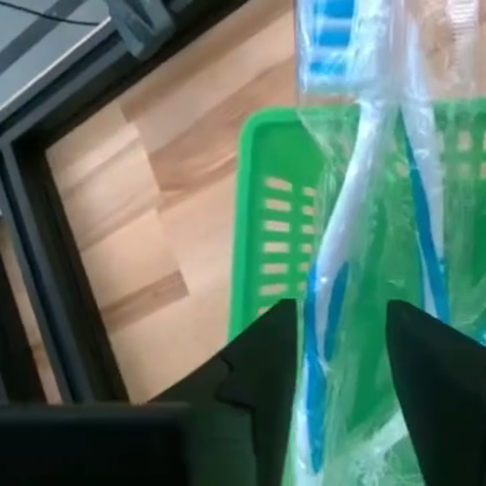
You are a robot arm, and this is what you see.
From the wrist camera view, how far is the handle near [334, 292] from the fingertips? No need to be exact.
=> 0.01 m
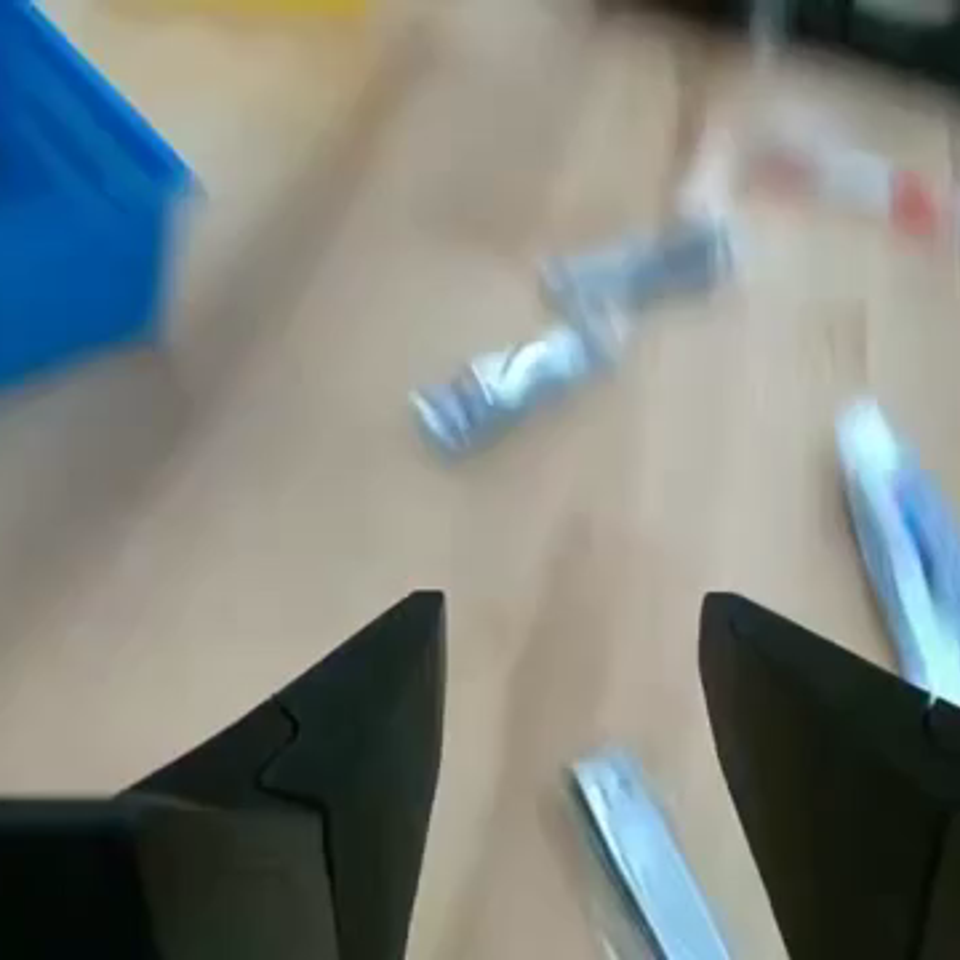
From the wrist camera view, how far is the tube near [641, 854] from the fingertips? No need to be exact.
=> 0.11 m
